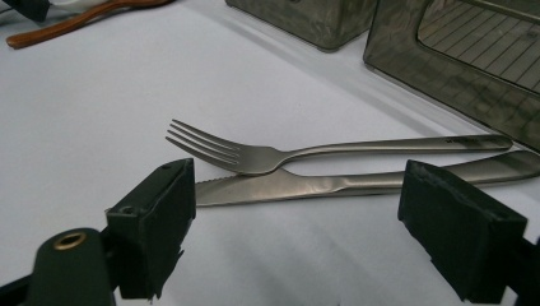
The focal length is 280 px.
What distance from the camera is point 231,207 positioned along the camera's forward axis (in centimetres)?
14.3

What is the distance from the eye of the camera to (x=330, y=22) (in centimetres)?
21.0

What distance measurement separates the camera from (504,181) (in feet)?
0.465

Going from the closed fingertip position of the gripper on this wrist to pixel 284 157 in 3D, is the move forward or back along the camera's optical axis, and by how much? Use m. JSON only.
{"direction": "forward", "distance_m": 0.046}

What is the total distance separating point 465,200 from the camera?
6.8cm

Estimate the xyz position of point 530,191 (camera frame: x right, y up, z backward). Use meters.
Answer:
(0.132, -0.020, -0.140)

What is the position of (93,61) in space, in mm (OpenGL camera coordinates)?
(-154, 80, -241)

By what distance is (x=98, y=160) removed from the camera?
16.9 centimetres

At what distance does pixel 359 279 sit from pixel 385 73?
0.477ft

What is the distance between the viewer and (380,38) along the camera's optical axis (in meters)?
0.187

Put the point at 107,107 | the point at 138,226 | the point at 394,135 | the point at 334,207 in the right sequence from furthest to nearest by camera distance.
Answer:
1. the point at 107,107
2. the point at 394,135
3. the point at 334,207
4. the point at 138,226

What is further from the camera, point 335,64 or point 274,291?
point 335,64

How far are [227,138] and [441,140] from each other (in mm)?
127

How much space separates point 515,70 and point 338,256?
19.4cm

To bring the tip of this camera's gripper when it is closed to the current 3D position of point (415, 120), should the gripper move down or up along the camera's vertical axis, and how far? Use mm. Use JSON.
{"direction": "up", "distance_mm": 27}

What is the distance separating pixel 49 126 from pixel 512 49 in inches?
13.73

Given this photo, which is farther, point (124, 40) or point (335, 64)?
point (124, 40)

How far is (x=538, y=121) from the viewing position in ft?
0.472

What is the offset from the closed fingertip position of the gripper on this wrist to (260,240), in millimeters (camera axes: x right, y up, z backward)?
(-13, -35, -19)

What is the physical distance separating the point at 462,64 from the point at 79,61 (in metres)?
0.292

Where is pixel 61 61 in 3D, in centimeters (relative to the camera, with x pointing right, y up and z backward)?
(-18.5, 8.1, -24.4)

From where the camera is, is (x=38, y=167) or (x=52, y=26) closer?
(x=38, y=167)

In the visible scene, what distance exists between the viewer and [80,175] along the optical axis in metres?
0.162

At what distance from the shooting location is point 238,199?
0.474 feet

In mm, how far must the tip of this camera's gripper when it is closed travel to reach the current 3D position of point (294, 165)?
46

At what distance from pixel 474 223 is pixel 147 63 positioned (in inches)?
9.71

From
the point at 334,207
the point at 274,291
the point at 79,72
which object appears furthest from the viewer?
the point at 79,72
